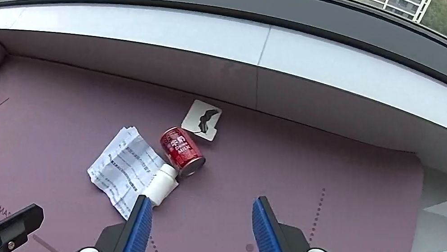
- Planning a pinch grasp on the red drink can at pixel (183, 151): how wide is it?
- 6.2 cm
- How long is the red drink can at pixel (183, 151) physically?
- 10.1 cm
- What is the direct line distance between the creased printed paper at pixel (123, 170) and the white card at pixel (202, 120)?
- 20.4 cm
